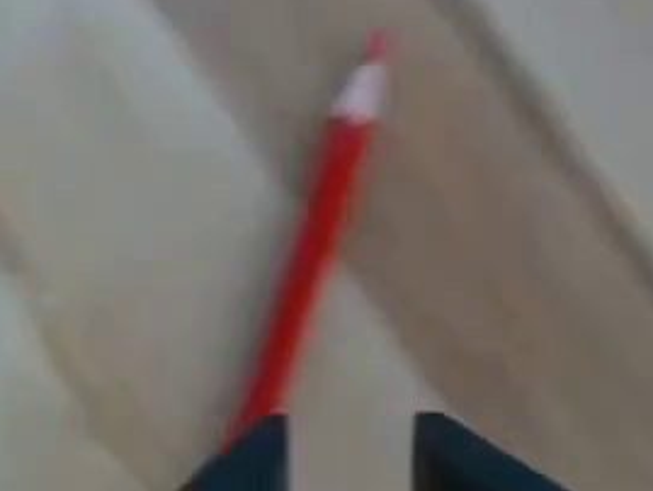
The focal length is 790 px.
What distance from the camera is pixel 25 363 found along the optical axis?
0.14 meters

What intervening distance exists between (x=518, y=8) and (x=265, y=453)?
0.09 metres

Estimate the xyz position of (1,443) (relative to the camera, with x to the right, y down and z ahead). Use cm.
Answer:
(-6.1, 3.7, 14.2)

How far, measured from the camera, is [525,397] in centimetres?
14.0

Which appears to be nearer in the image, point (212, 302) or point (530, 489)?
point (530, 489)

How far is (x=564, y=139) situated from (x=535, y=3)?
0.076 ft

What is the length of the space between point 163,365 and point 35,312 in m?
0.03

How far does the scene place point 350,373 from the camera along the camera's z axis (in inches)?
5.54

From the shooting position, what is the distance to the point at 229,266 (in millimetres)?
140

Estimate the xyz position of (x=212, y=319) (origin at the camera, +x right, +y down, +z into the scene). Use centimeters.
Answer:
(-2.1, 1.4, 14.0)

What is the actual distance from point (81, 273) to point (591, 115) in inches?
3.66

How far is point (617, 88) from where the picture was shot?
138mm

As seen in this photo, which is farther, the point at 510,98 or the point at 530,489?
the point at 510,98

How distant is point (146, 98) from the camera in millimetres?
139

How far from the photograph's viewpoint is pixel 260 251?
140mm

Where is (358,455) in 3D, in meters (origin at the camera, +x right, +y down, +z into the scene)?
(0.006, 0.038, 0.141)

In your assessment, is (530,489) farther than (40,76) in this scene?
No

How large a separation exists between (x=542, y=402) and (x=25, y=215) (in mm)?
98

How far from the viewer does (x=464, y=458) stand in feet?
0.29

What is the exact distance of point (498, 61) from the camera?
0.452 ft

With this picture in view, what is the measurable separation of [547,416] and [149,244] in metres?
0.08
